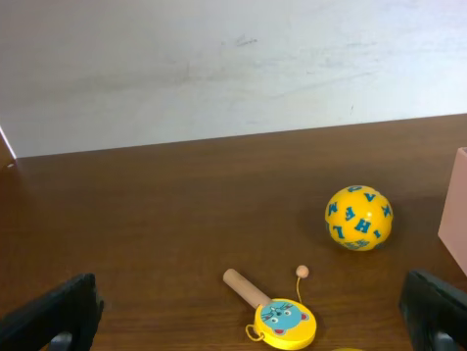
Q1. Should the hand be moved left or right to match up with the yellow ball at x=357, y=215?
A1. right

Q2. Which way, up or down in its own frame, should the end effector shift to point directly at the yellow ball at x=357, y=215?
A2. down

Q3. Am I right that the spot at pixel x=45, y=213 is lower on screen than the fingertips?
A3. no

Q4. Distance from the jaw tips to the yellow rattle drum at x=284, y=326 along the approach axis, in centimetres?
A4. 10.2 centimetres

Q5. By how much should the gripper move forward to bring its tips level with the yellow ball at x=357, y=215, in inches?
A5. 7.6 inches

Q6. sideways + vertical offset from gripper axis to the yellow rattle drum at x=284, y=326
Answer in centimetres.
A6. right by 2.4 centimetres; down by 14.6 centimetres

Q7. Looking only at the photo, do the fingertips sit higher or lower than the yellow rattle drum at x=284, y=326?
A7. higher

